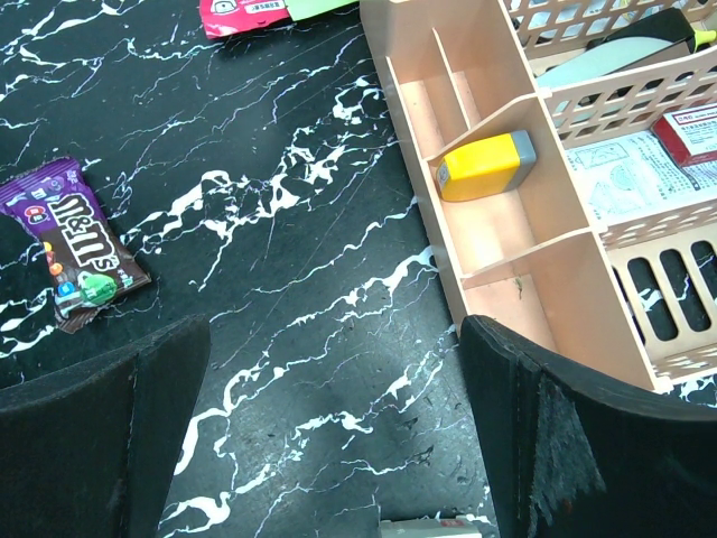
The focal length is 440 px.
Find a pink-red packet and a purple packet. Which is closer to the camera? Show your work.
Pink-red packet: at (232, 21), depth: about 34.1 cm
Purple packet: at (93, 269), depth: about 28.1 cm
Comparison: 28.1 < 34.1
Closer to the camera: purple packet
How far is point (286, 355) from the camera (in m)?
0.29
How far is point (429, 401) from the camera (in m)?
0.28
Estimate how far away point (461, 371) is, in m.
0.29
